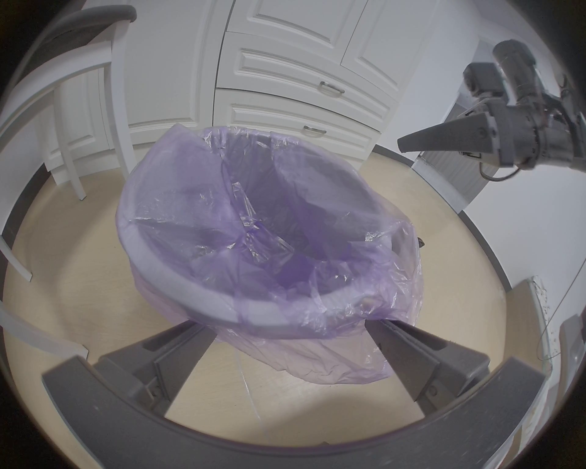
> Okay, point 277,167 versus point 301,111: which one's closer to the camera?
point 277,167
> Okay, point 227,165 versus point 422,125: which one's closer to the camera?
point 227,165
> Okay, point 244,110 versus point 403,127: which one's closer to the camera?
point 244,110
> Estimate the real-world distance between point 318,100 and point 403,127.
approximately 156.2cm
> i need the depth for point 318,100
approximately 48.0cm
